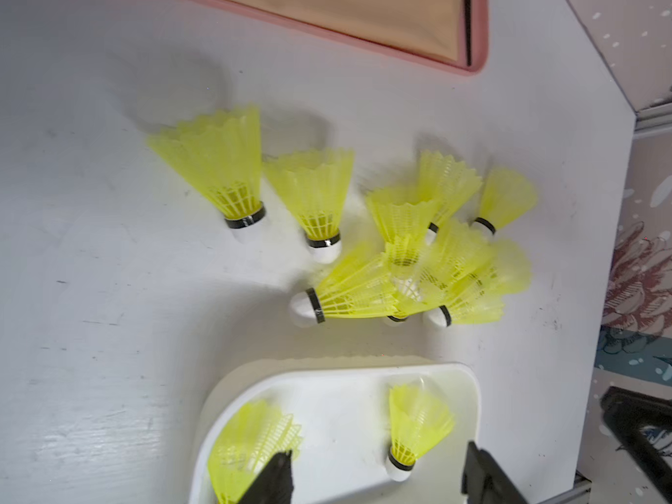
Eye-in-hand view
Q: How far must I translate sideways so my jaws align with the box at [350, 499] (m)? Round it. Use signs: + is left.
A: 0.03
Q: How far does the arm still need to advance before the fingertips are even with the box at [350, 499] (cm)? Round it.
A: 12
